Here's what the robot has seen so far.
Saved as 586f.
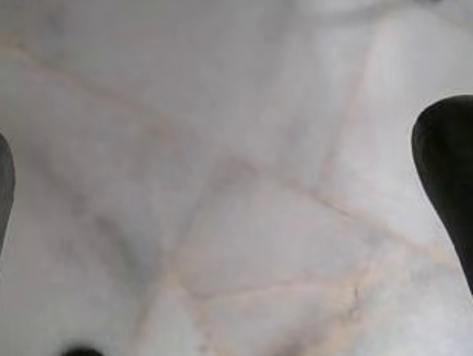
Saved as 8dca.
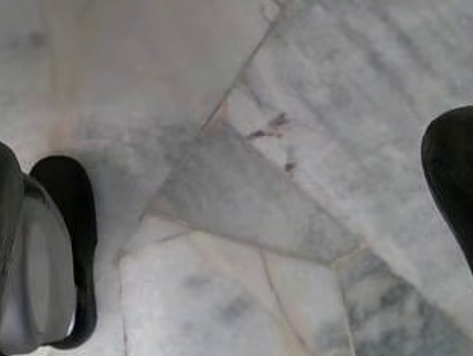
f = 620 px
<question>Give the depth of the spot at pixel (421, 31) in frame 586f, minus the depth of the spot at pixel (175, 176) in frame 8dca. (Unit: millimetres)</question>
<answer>100 millimeters</answer>
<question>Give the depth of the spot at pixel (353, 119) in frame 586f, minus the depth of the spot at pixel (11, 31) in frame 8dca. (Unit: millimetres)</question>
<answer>99 millimeters</answer>
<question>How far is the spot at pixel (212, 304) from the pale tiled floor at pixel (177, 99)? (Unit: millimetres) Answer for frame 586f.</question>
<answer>220 millimeters</answer>
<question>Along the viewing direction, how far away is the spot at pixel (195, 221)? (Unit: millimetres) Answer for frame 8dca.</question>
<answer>628 millimeters</answer>
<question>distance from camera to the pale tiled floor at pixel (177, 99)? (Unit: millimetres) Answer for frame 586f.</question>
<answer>665 millimeters</answer>
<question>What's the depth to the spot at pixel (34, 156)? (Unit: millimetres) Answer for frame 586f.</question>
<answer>634 millimeters</answer>
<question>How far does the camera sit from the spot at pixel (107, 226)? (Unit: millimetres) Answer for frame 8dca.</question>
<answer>616 millimeters</answer>
